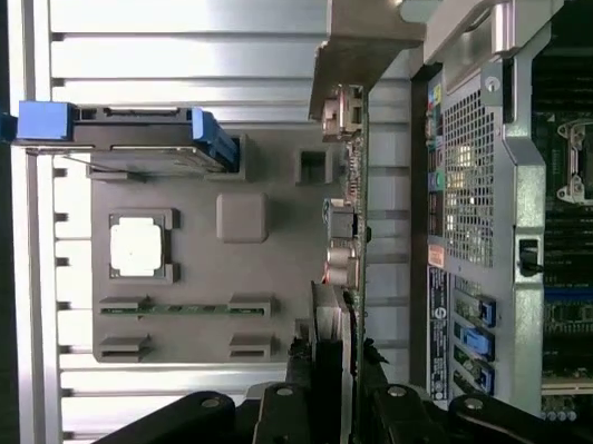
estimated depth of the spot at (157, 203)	0.390 meters.
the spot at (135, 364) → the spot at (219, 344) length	0.081 meters.
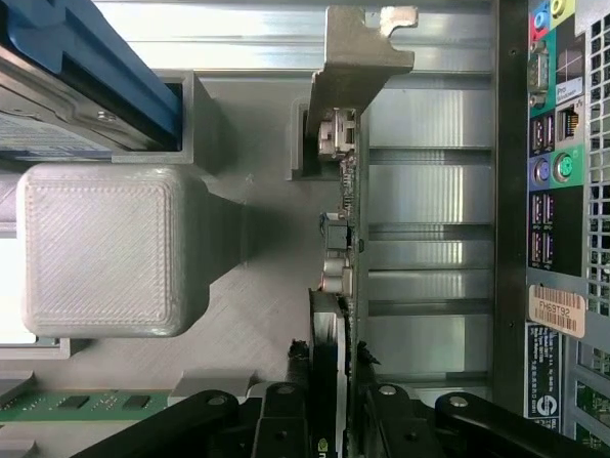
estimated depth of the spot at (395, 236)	0.212 meters.
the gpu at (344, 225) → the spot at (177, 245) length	0.078 meters.
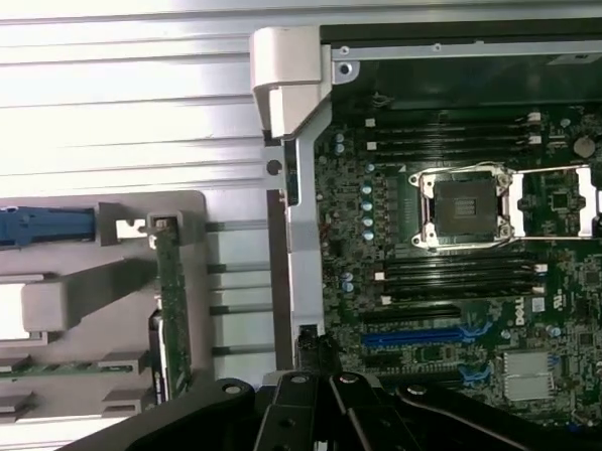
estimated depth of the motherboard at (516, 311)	0.370 meters.
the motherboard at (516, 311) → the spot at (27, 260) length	0.459 meters.
